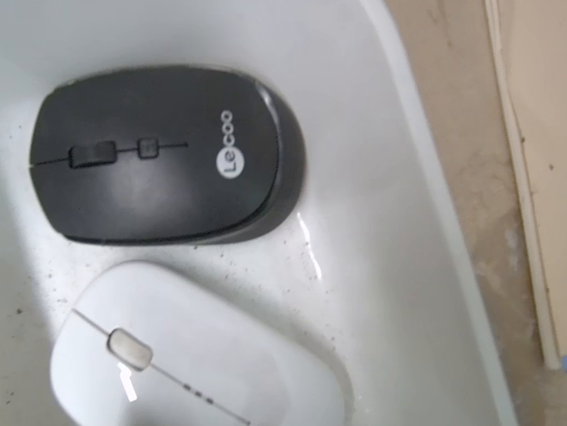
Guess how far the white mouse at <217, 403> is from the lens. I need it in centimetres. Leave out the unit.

12.7

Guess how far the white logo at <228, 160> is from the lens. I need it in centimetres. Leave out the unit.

12.6

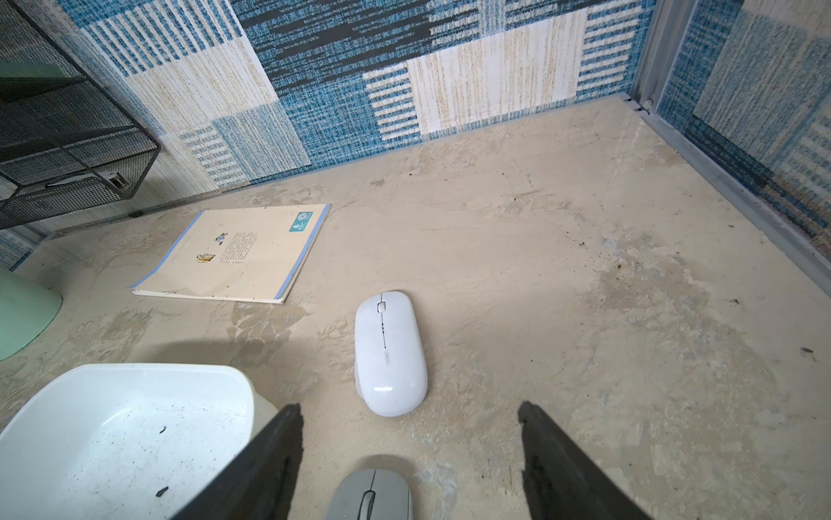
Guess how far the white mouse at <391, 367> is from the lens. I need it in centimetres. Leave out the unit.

24.3

